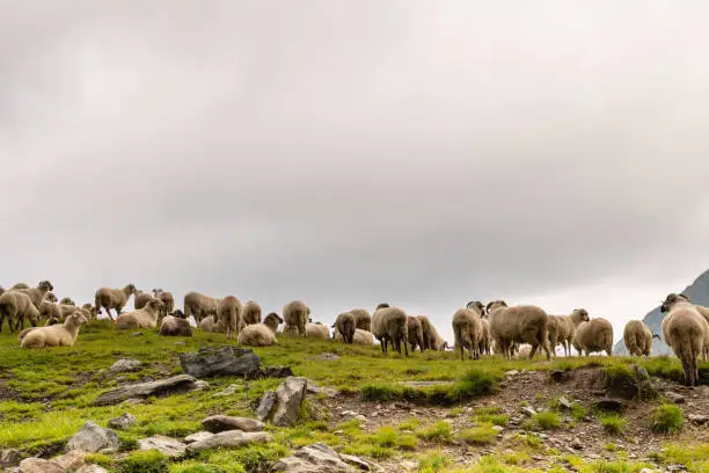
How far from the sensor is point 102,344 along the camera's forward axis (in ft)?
110

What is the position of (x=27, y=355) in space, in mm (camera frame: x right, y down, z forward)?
(-16597, 6022, 29141)

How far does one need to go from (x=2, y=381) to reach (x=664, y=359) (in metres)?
26.3

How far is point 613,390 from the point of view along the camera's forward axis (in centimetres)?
1716

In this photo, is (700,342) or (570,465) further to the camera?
(700,342)

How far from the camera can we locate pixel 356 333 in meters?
43.3

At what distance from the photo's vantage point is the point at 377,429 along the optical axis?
15375mm

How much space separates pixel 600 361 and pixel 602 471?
7.69 m

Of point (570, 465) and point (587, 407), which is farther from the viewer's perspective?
point (587, 407)

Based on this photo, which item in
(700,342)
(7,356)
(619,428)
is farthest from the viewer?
(7,356)

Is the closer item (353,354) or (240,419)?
(240,419)

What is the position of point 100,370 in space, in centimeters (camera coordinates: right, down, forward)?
(-1182, 622, 2672)

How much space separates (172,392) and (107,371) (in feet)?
23.3

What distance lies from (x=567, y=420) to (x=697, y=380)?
210 inches

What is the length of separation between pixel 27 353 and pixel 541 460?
26865 millimetres

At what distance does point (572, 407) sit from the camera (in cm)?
1628

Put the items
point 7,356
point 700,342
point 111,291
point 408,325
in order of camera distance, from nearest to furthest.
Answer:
point 700,342, point 7,356, point 408,325, point 111,291

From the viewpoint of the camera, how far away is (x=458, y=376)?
2003cm

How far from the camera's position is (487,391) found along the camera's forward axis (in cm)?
1833

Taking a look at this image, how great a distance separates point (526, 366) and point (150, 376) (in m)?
15.5

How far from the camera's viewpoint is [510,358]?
95.0 feet

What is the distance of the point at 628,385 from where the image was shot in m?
17.0

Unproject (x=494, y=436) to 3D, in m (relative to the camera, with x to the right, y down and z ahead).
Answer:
(3.51, 5.03, 14.46)
